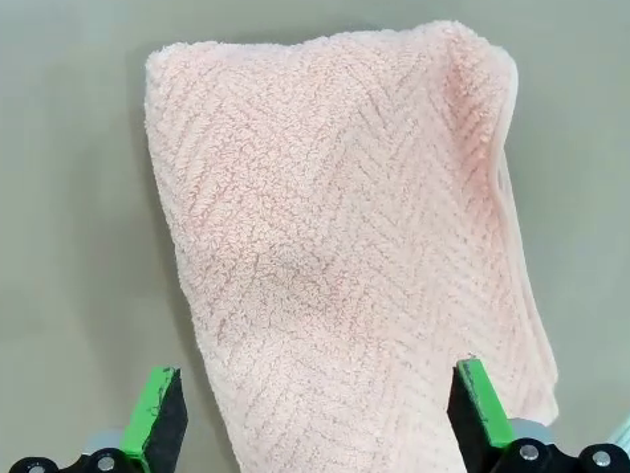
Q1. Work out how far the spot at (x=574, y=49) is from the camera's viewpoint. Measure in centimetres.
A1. Approx. 41.4cm.

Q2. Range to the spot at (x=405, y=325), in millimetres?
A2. Approx. 245mm.

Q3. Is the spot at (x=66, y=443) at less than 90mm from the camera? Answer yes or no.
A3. No.

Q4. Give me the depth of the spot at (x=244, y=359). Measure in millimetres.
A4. Approx. 212mm.

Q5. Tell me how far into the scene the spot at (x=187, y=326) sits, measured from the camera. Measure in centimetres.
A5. Approx. 23.4cm.

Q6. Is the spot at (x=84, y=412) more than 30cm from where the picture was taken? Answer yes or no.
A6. No.

